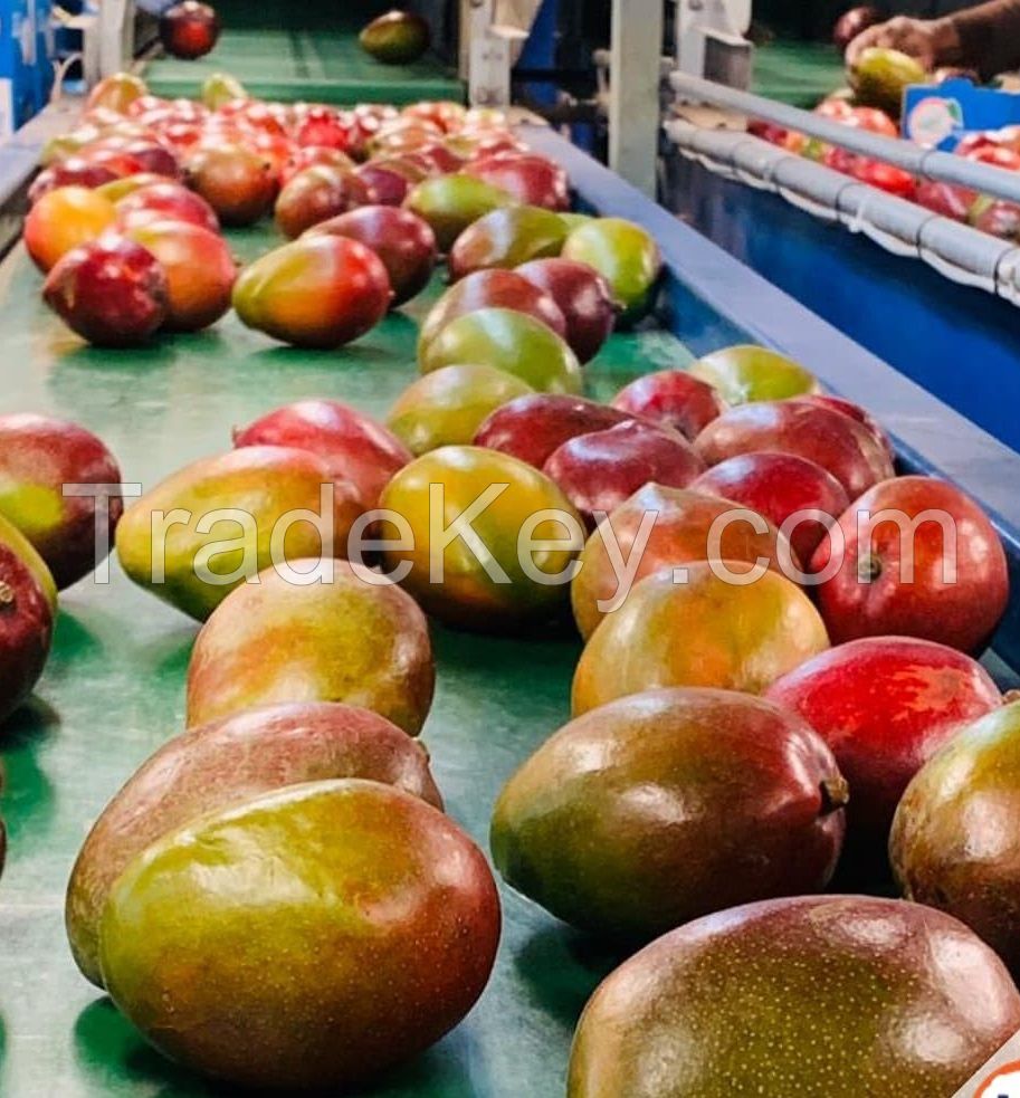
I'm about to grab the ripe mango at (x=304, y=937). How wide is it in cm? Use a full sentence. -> The ripe mango at (x=304, y=937) is approximately 9.1 centimeters in width.
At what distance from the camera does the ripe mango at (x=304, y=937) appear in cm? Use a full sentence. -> The depth of the ripe mango at (x=304, y=937) is 86.2 centimeters.
